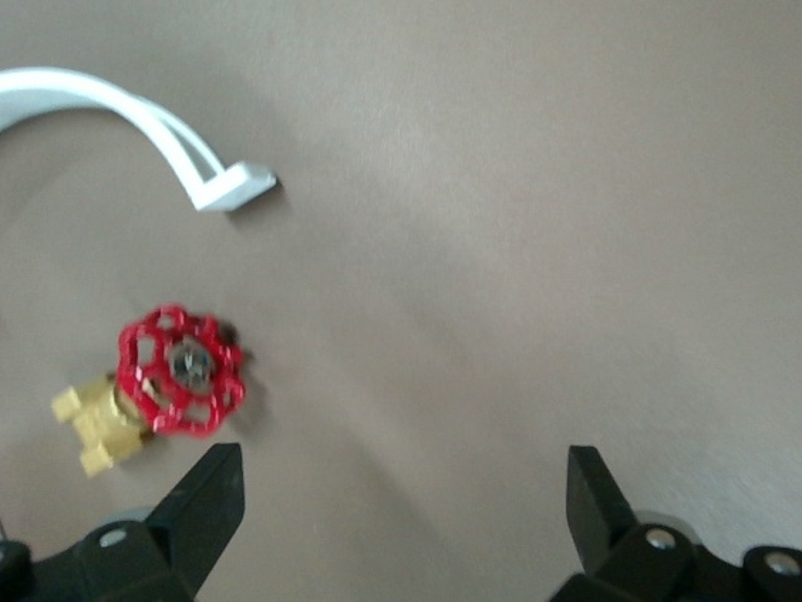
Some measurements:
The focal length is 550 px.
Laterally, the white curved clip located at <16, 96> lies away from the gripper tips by 6.4 in left.
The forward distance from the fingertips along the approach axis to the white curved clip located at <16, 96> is 2.8 in.
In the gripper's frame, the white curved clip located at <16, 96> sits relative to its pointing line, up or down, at 5.0 in up.
